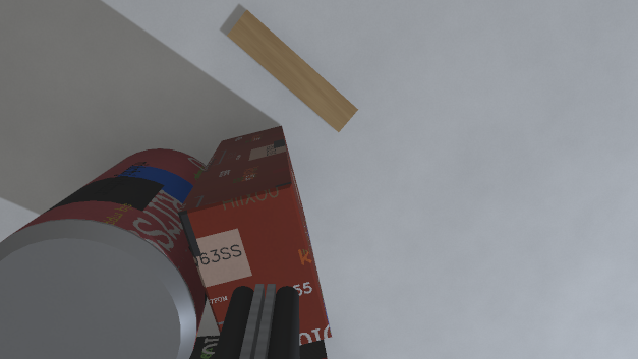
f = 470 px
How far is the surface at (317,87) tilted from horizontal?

0°.

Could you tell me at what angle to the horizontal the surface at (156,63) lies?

0°.

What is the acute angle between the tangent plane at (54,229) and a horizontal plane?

45°.

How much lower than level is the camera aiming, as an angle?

75°.

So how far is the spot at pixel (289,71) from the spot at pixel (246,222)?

12.8cm.

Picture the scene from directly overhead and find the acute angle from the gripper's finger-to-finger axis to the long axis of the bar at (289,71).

40°.

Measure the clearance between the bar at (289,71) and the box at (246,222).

1.6cm.

